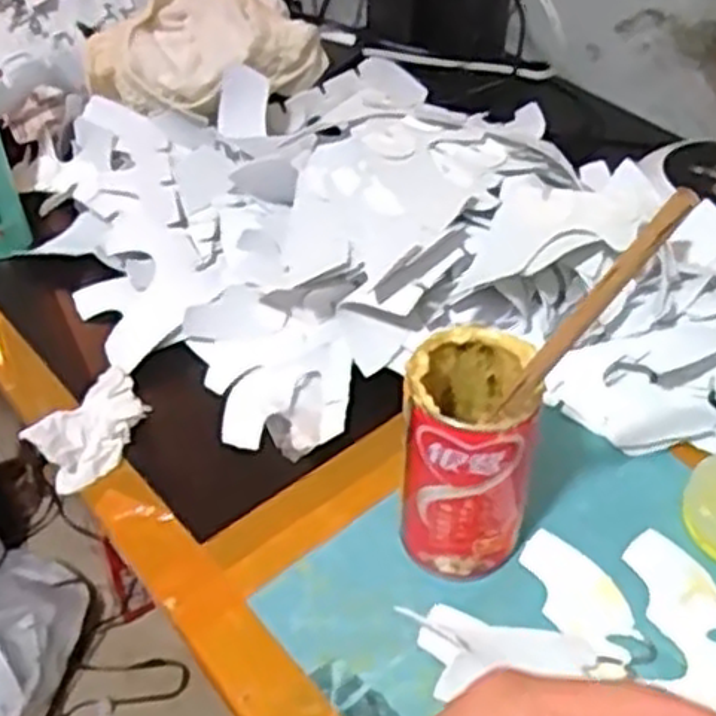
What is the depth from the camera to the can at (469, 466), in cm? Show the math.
Opposite edges: (474, 325), (466, 578)
Actual span parallel to the image plane ≈ 12.9 cm
Apparent span = √((474 - 466)² + (578 - 325)²) = 253 px
Focal length ≈ 930 px
Depth = focal length · actual span / apparent span = 930 · 12.9 / 253 = 47.4 cm
